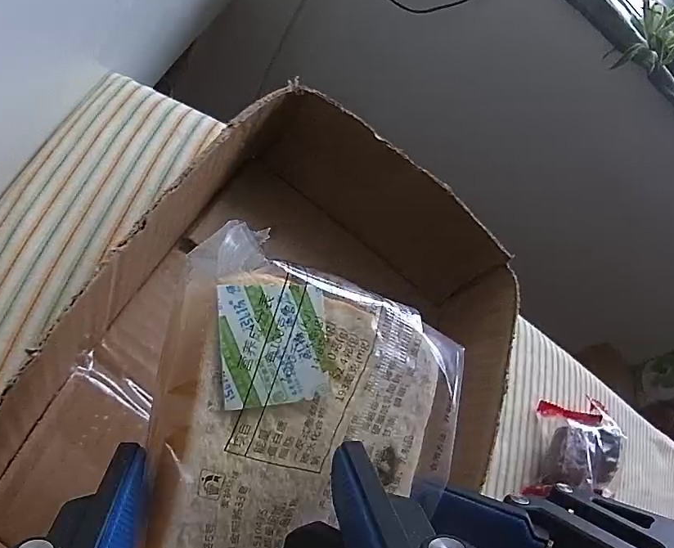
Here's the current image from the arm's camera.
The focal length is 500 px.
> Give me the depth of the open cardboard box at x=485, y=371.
Somewhere near 0.249m.
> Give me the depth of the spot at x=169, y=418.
Somewhere near 0.109m.
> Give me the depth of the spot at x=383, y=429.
Somewhere near 0.134m.
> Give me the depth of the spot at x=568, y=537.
Somewhere near 0.128m.
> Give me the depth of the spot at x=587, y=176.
Somewhere near 0.697m.
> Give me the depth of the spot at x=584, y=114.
Somewhere near 0.621m.
